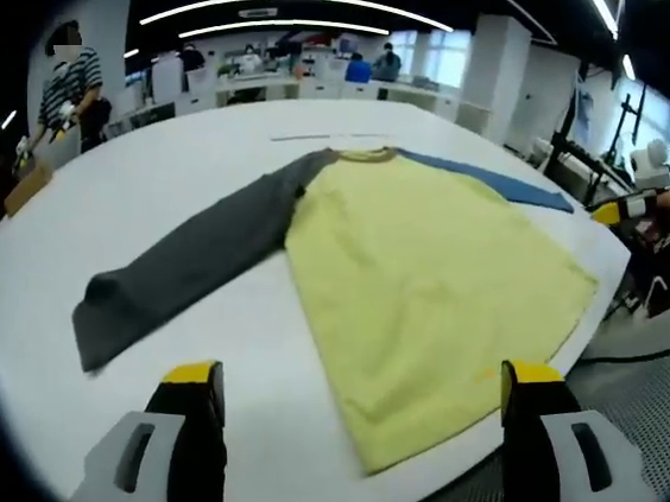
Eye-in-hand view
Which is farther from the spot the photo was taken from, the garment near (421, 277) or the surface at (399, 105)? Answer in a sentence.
Seen from the camera, of the garment near (421, 277) and the surface at (399, 105) the further one is the surface at (399, 105).
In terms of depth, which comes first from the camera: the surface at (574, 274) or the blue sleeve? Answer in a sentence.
Between the surface at (574, 274) and the blue sleeve, the lens is nearest to the surface at (574, 274).
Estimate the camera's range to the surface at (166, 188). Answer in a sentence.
The distance from the camera to the surface at (166, 188) comes out to 32.7 cm.
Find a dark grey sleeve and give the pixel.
(184, 269)
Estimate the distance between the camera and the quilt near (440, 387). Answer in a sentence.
I can't spot any quilt.
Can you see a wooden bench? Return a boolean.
False
